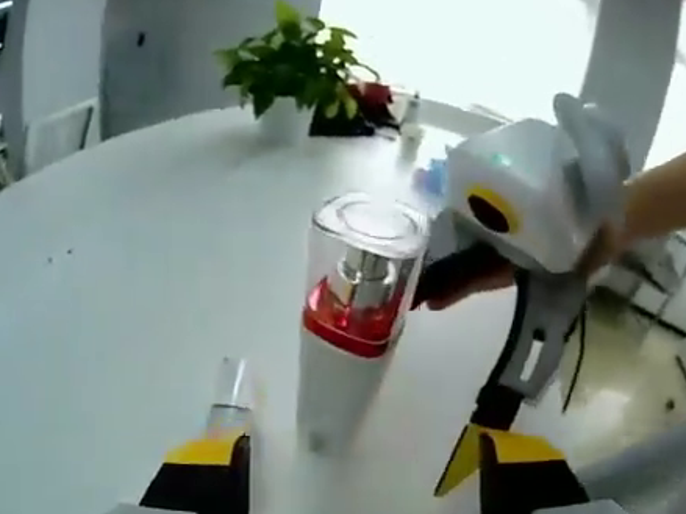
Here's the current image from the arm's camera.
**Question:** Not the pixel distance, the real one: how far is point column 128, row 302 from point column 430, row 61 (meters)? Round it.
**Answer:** 2.06 m

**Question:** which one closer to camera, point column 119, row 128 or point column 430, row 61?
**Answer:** point column 430, row 61

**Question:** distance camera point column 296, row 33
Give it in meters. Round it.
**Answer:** 0.69 m

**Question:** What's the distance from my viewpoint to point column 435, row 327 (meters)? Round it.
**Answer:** 0.31 m

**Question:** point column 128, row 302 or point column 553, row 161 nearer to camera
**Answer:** point column 553, row 161

